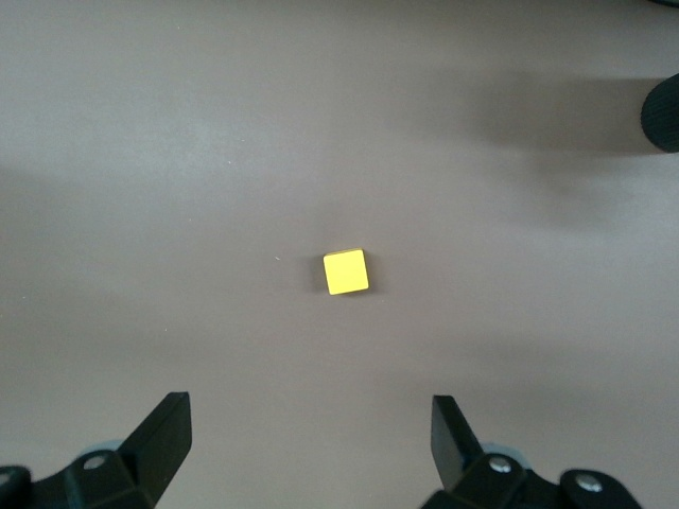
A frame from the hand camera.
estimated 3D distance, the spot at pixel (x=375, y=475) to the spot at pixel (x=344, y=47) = 59.1cm
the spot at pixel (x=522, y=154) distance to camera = 53.8cm
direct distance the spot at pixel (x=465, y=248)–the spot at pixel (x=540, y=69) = 25.1cm
